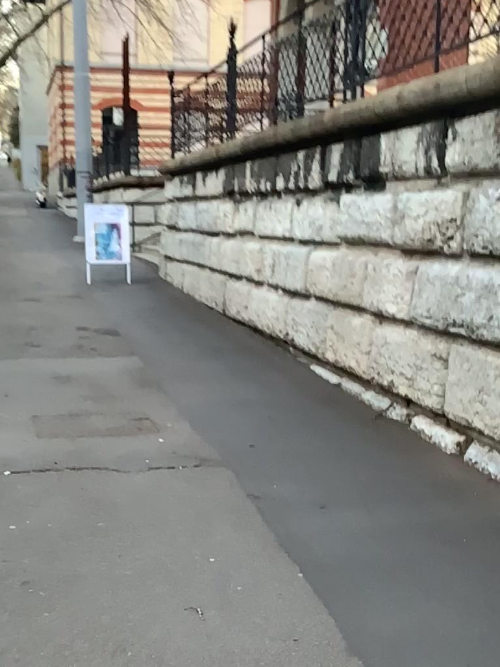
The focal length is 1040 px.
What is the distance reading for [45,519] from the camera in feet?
14.7

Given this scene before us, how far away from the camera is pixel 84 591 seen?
3.73 metres

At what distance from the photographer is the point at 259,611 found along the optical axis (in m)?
3.59

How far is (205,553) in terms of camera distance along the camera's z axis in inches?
163

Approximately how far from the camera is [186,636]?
3390mm

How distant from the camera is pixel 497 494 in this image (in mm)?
4975
